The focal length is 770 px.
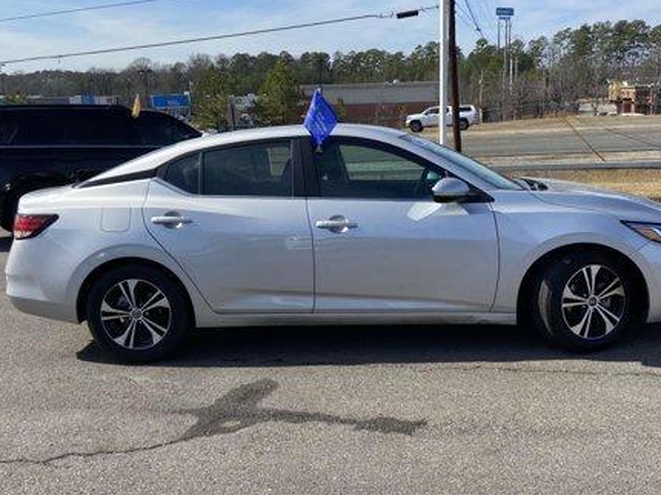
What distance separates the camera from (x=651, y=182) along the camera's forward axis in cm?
1512

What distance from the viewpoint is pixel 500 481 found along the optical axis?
356cm

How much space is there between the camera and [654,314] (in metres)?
5.14

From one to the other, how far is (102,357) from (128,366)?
0.34m

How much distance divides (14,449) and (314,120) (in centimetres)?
279

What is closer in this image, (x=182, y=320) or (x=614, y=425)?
(x=614, y=425)

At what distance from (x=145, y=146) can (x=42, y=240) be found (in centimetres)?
603

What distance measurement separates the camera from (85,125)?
1122cm

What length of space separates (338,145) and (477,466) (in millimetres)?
2526

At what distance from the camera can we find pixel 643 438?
3907 millimetres

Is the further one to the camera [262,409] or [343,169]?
[343,169]

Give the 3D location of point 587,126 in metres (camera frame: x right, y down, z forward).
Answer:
(17.12, -8.02, 50.38)

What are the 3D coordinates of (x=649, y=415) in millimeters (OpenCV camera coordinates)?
(1758, 928, 4174)

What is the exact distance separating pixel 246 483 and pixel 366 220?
2058mm

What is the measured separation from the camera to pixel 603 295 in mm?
5107

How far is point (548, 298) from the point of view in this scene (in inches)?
200

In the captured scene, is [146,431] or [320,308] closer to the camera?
[146,431]

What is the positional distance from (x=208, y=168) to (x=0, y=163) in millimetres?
6406

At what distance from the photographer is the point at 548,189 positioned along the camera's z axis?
561 centimetres

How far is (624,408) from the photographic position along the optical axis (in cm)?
430

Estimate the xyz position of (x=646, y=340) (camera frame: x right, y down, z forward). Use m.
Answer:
(2.27, 0.67, 5.45)
